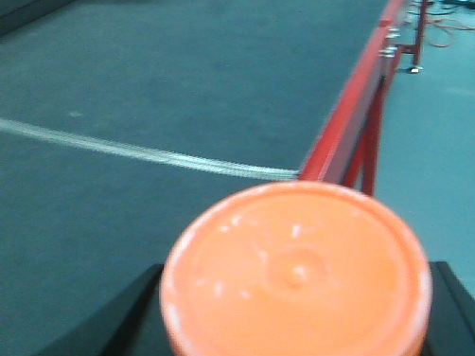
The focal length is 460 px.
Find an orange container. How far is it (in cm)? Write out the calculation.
Position in the image: (295, 285)
Edges: (160, 294), (431, 294)
Span in the image = 431 − 160 = 271 px
True span ≈ 4.9 cm
Distance from the camera = focal length × true span ÷ span in the image = 460 × 4.9 ÷ 271 = 8.3 cm
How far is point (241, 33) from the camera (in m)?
1.09
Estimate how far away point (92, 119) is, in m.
0.80
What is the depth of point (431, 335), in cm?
8.7
